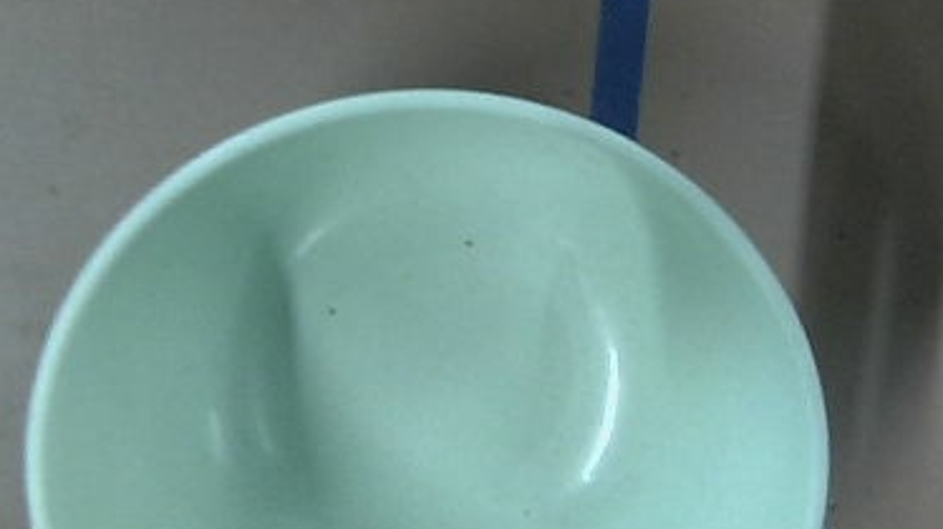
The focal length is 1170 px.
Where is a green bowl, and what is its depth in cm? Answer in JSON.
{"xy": [437, 358], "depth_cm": 24.8}
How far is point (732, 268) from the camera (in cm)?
19.4
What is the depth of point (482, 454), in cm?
25.1
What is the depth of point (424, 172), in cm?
22.9
